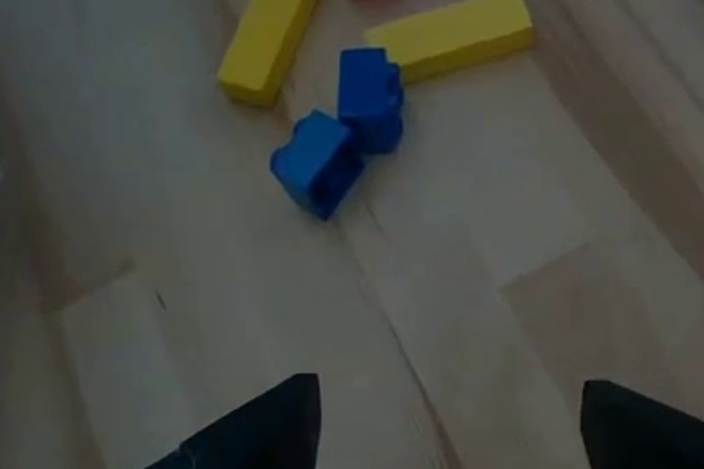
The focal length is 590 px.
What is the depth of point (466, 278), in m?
0.24
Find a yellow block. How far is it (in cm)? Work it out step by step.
Location: (282, 4)
Edges: (242, 19), (298, 44)
Size in pixels = sqrt((298 - 242)**2 + (44 - 19)**2) = 61 px
Actual size ~ 2.8 cm
Depth = focal length * actual size / size in pixels = 590 * 2.8 / 61 = 27.1 cm
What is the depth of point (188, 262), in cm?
26.2
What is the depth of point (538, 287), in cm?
24.0
